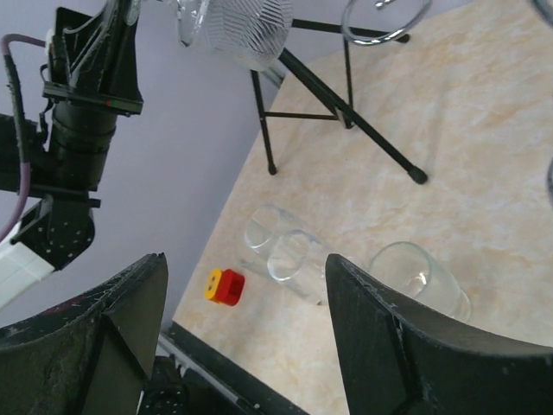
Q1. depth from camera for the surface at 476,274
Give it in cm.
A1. 43.4 centimeters.

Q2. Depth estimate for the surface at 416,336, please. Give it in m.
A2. 0.073 meters.

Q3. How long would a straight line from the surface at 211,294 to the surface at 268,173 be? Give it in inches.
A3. 11.4 inches.

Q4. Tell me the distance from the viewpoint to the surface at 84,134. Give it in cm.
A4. 34.0 centimeters.

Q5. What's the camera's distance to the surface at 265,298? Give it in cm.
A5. 64.7 centimeters.

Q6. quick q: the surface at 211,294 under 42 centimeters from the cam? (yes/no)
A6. No.

